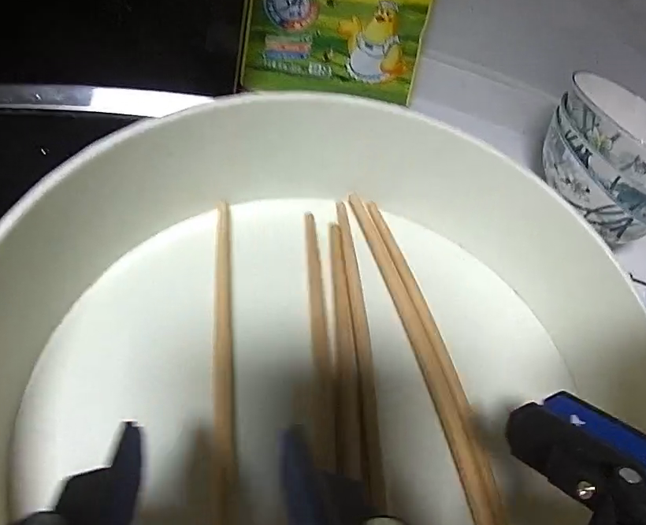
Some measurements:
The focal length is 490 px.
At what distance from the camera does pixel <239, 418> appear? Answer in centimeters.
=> It's 17 centimeters away.
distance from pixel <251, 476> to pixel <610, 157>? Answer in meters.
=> Roughly 0.28 meters.
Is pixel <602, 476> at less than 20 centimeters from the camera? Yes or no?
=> Yes.
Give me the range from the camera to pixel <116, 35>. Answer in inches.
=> The camera is 10 inches from pixel <116, 35>.
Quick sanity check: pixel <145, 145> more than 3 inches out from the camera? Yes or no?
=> Yes.
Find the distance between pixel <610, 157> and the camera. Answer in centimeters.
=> Around 27 centimeters.
